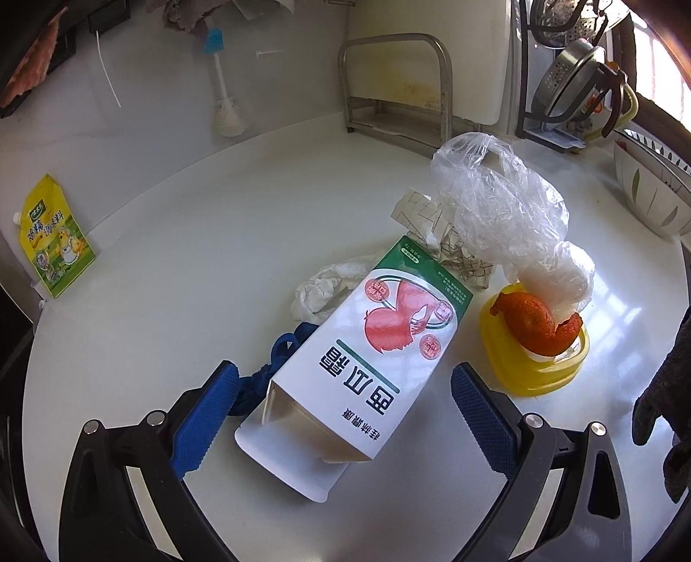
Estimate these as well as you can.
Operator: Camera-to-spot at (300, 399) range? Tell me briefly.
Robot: 8.9cm.
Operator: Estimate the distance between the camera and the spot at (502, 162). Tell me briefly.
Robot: About 12.0cm from the camera.
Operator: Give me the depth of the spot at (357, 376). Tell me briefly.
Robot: Roughly 9.8cm.
